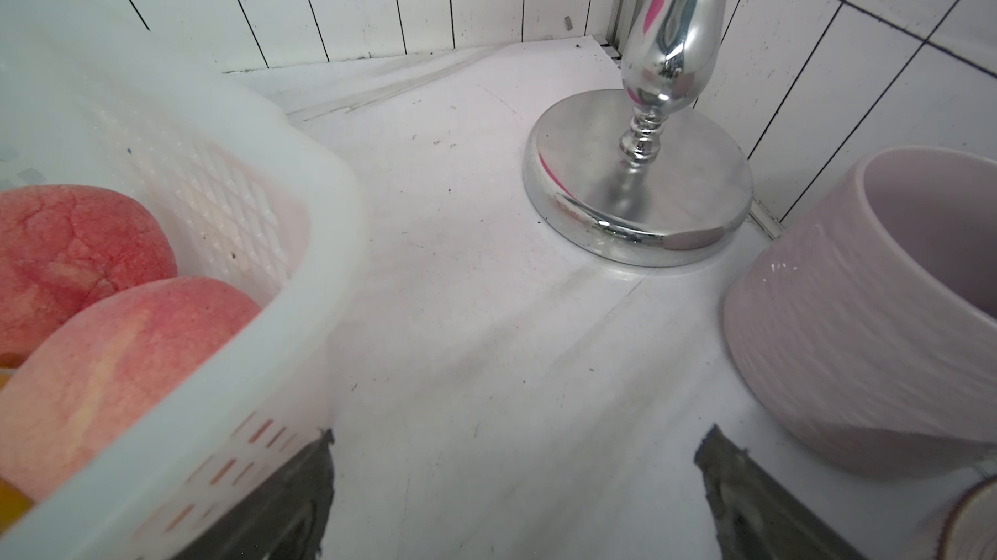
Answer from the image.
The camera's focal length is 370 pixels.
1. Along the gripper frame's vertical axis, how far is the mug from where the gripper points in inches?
up 0.8 inches
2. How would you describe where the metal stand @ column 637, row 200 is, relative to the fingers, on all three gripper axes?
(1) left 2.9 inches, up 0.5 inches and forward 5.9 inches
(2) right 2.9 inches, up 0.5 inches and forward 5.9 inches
2
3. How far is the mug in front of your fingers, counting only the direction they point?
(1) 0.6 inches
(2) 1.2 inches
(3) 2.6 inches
2
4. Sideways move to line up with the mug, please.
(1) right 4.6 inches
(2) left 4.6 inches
1
